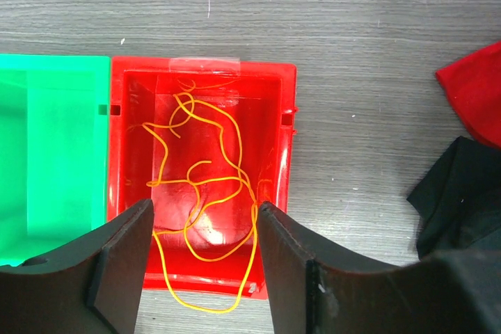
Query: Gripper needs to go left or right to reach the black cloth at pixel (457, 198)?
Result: right
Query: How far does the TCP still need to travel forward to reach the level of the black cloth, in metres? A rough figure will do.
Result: roughly 0.05 m
